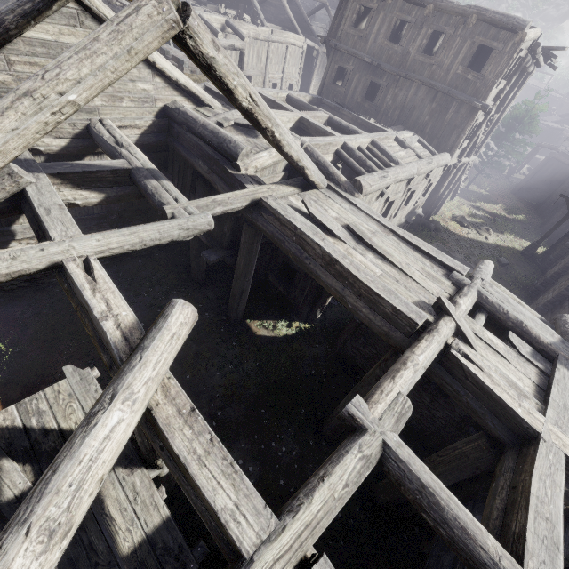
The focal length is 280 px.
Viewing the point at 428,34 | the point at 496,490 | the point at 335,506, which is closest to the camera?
the point at 335,506

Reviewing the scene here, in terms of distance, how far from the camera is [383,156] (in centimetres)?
1125

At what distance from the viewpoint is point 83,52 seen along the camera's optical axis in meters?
3.07

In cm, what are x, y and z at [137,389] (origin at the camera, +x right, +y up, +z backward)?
(-145, -104, -280)

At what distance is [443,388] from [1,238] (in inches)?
445

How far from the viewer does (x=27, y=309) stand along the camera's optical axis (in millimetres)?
8906

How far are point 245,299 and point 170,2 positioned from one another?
7.38m

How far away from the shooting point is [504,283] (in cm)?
1914

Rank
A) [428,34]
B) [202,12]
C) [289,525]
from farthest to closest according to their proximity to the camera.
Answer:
[202,12], [428,34], [289,525]

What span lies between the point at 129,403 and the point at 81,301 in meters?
2.07

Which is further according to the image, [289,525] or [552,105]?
[552,105]

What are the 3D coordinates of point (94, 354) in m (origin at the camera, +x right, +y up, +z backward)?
(-5.78, -2.12, -8.66)

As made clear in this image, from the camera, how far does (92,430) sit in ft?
8.02

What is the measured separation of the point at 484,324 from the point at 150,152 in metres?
10.4

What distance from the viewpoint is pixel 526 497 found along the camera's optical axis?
3410mm

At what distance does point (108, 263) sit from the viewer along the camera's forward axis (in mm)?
10758

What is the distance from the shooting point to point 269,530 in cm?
260

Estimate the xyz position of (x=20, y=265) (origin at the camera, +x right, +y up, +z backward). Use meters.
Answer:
(-3.55, 0.26, -3.84)

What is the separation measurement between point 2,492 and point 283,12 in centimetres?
3765

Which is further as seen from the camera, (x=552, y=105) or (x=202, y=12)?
(x=552, y=105)

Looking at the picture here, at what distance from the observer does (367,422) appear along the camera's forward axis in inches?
137

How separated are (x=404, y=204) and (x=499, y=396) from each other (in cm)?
1037

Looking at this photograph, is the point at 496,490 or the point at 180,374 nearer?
the point at 496,490
